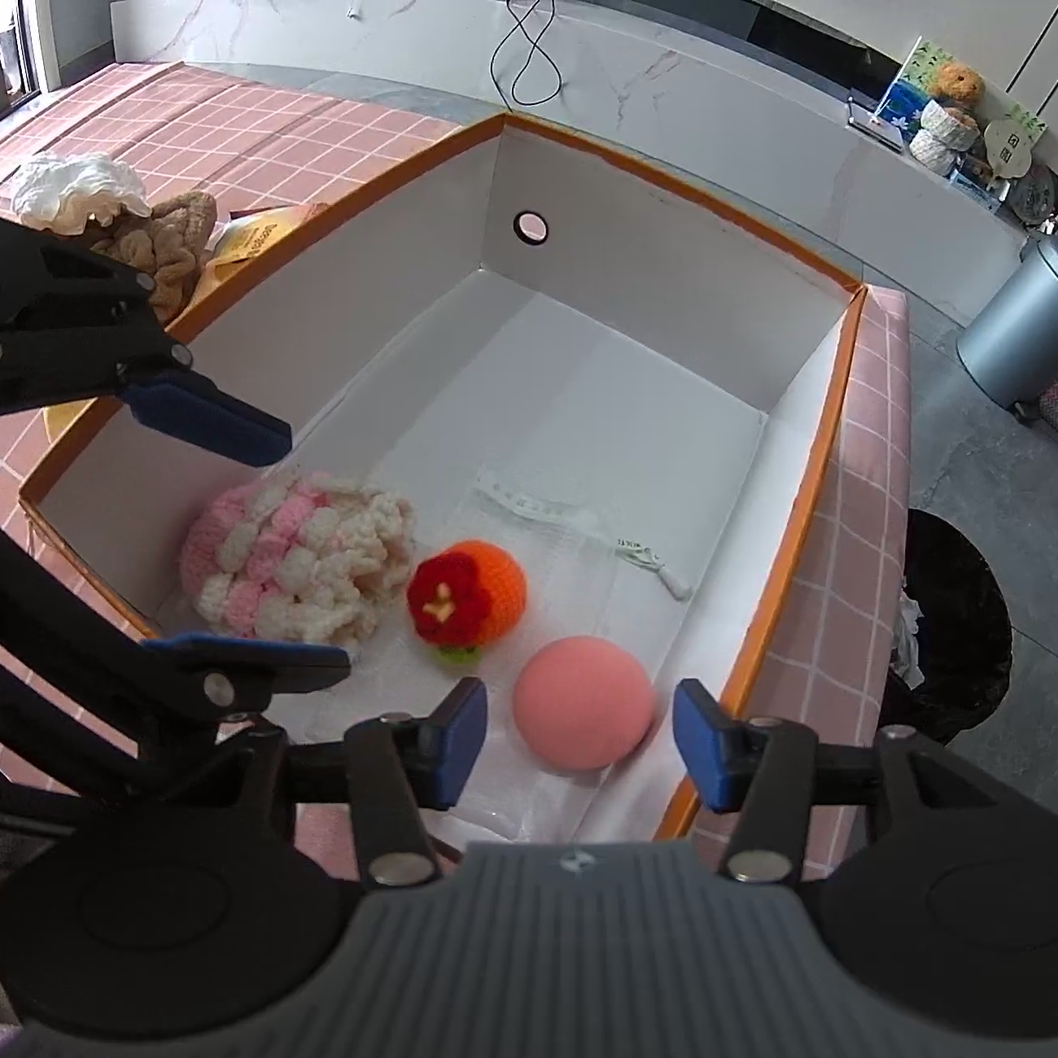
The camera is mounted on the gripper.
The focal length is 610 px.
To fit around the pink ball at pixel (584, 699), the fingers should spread 2.1 in.
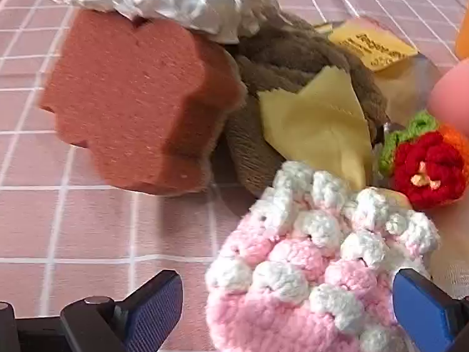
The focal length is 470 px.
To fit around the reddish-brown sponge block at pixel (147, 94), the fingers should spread 2.9 in.
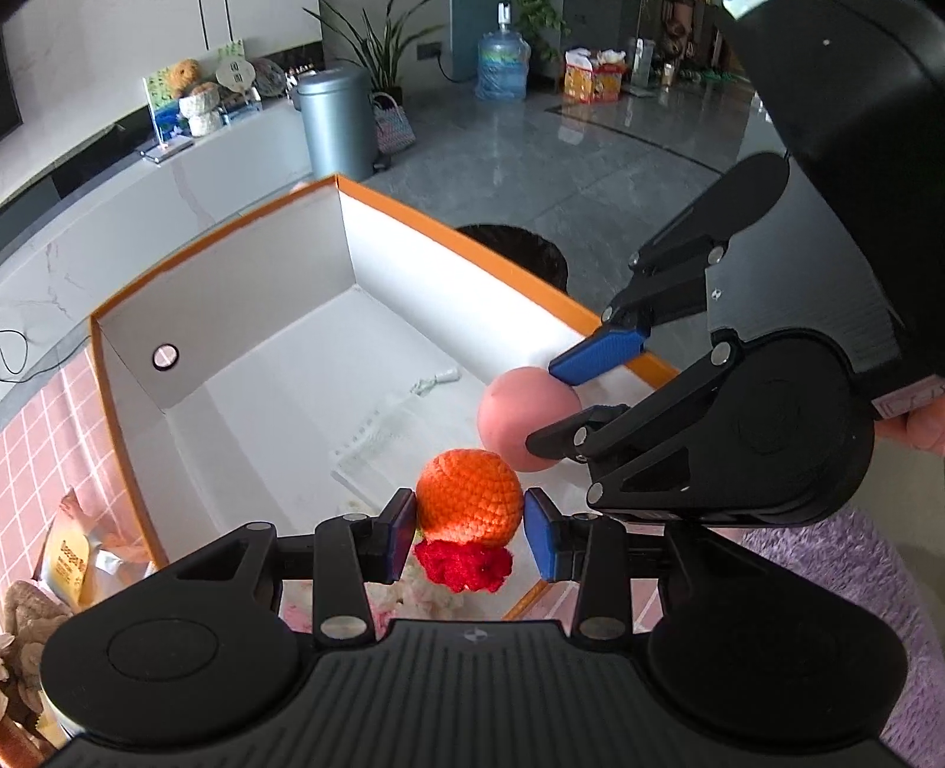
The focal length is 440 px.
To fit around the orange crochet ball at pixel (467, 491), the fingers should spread 1.3 in.
